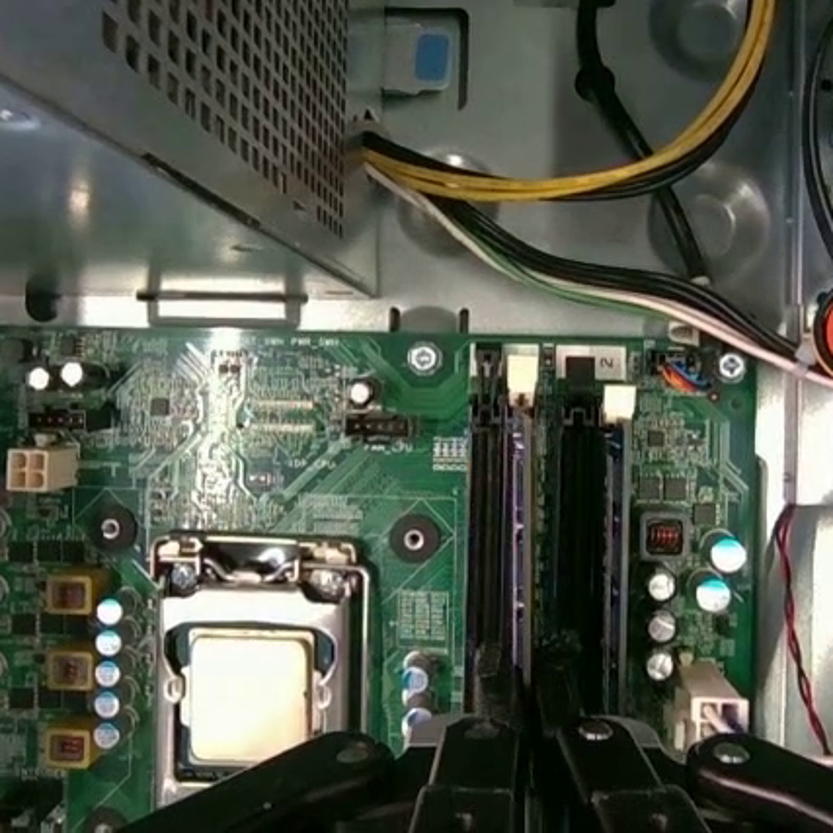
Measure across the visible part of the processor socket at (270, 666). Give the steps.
True size ≈ 4.9 cm
Edges: (159, 669), (368, 664)
Size in the image = √((368 - 159)² + (669 - 664)²) = 209 px
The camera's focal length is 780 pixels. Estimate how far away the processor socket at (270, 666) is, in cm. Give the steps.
Depth = focal length · true size / size in the image = 780 · 4.9 / 209 = 18.3 cm
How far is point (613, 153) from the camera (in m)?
0.194
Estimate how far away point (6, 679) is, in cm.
19.0
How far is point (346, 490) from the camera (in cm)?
18.6
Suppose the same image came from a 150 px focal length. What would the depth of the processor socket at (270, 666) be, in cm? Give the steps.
Depth = focal length · true size / size in the image = 150 · 4.9 / 209 = 3.5 cm
